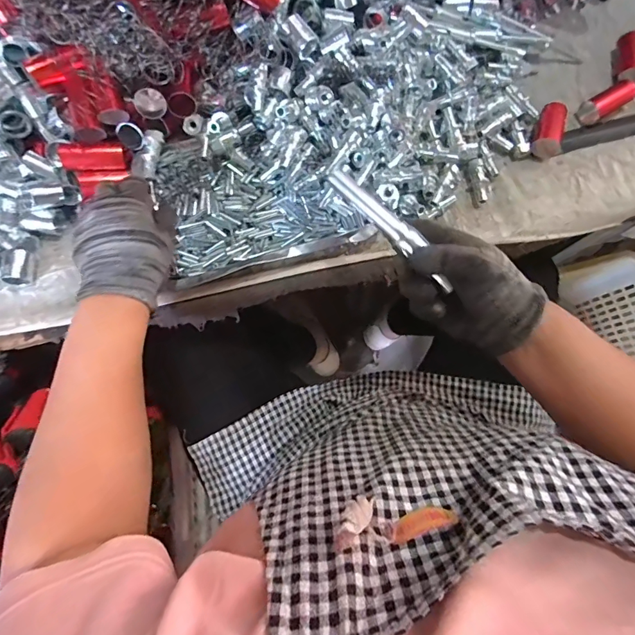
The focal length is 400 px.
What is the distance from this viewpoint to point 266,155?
1.430ft

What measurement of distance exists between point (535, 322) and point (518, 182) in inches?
9.35

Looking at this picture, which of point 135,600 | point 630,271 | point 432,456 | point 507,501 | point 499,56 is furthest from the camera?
point 630,271

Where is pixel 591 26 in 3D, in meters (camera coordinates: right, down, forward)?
(0.379, -0.404, 0.507)

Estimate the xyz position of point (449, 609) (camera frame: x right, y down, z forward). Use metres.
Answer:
(0.056, 0.121, 0.179)

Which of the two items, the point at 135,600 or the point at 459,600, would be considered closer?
the point at 459,600

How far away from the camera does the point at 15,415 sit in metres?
0.493

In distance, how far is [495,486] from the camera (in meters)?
0.226

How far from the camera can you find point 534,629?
176 mm

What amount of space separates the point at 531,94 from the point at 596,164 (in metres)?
0.126

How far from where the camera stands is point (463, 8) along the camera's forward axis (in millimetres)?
460

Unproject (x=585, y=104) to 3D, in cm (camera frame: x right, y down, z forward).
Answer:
(33.4, -26.6, 46.7)

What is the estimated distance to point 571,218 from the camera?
17.70 inches

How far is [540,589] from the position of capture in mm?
187

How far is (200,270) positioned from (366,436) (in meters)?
0.245

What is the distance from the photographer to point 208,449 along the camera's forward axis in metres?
0.551

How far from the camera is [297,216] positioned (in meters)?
0.446

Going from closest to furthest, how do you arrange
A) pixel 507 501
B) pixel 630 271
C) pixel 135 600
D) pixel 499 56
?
pixel 507 501 → pixel 135 600 → pixel 499 56 → pixel 630 271

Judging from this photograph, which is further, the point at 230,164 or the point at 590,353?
the point at 230,164

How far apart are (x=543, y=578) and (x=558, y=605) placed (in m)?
0.011

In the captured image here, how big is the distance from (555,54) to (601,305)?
0.627 m

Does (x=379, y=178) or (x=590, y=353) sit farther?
(x=379, y=178)

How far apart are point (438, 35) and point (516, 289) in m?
0.342
